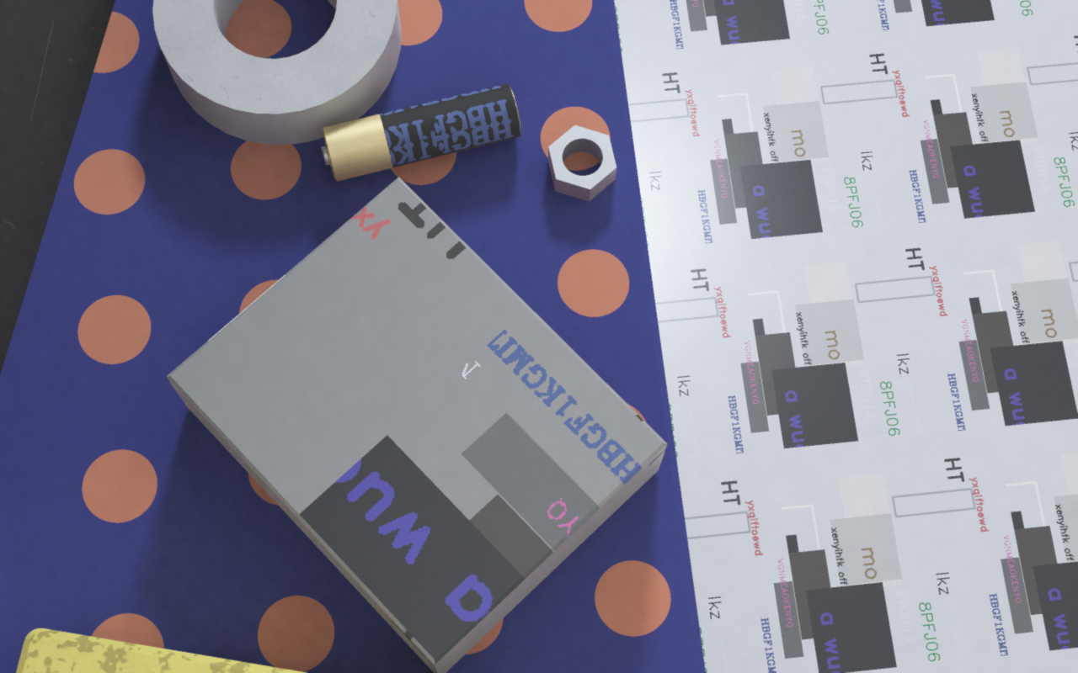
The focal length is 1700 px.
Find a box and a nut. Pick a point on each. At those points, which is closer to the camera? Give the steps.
Box: at (419, 424), depth ~ 39.7 cm
Nut: at (583, 144), depth ~ 44.5 cm
Comparison: 39.7 < 44.5
Closer to the camera: box
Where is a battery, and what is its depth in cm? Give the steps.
Pixel: (421, 132)
Edge pixels: (323, 156), (517, 109)
Span in pixels = sqrt((517 - 323)**2 + (156 - 109)**2) = 200 px
Actual span ~ 5.1 cm
Distance from the camera = focal length * actual span / span in pixels = 1700 * 5.1 / 200 = 43.4 cm
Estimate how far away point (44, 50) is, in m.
0.416
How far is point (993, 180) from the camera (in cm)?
126.5
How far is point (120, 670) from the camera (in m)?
0.382
